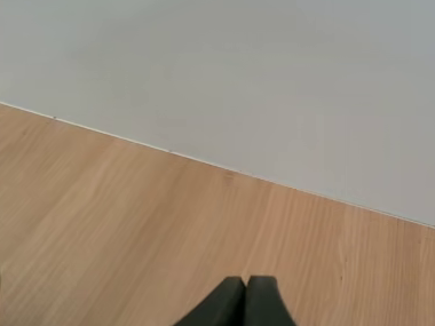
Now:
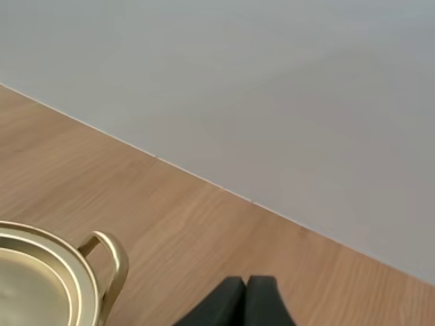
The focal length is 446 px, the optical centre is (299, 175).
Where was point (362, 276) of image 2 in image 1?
[296, 214]
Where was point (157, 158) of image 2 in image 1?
[55, 119]
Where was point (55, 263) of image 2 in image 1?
out of view
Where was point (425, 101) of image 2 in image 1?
[328, 15]
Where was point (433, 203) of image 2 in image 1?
[358, 127]
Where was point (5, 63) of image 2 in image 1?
out of view
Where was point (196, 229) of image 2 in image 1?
[107, 195]
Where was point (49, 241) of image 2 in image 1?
out of view
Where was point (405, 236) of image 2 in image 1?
[336, 165]
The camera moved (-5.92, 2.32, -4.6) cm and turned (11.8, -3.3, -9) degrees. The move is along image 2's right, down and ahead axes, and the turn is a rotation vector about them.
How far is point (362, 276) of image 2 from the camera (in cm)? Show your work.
Same point in image 1: (296, 214)
Lens distortion: small
Corrected for the turn = (296, 214) rotated by (-11.8, 3.3, 9) degrees = (308, 310)
Parallax in x = 308 - 362 = -54 px
Pixels from centre = 308 - 299 = 9 px
Depth = (focal length × move right - pixels from centre × move ahead) / parallax = (446 × (-5.92) - 9 × (-4.6)) / (-54) = (-2640.32 - (-41.4)) / (-54) = -2598.92 / (-54) = 48.1 cm
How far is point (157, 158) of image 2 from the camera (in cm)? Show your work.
Same point in image 1: (55, 119)
Lens distortion: small
Corrected for the turn = (55, 119) rotated by (-11.8, 3.3, 9) degrees = (94, 177)
Parallax in x = 94 - 157 = -63 px
Pixels from centre = 94 - 299 = -205 px
Depth = (focal length × move right - pixels from centre × move ahead) / parallax = (446 × (-5.92) - (-205) × (-4.6)) / (-63) = (-2640.32 - 943) / (-63) = -3583.32 / (-63) = 56.9 cm
